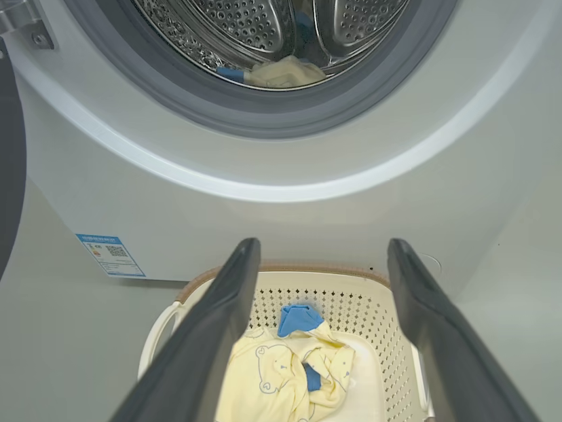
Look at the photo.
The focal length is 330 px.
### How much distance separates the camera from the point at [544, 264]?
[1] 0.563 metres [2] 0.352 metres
[1]

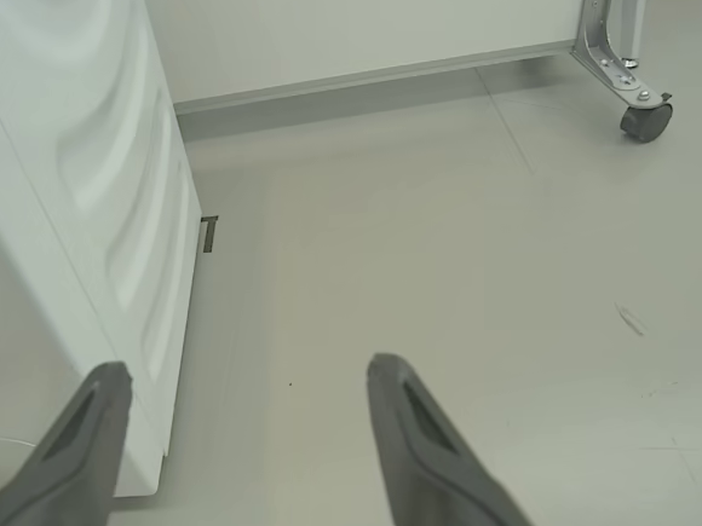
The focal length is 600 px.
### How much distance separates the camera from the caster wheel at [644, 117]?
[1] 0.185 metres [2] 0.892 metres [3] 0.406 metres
[2]

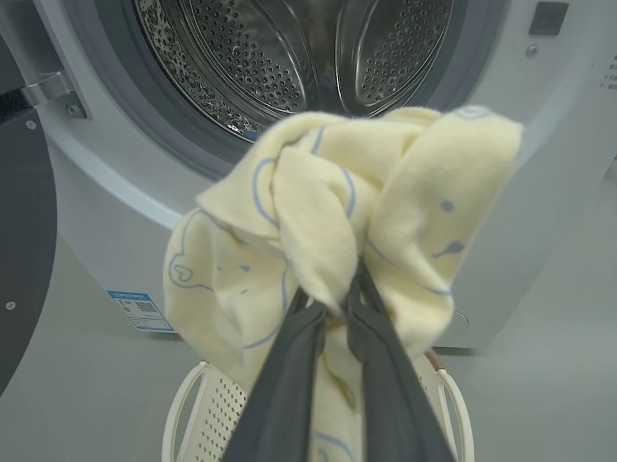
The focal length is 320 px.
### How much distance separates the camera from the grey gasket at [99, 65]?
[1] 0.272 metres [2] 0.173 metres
[1]

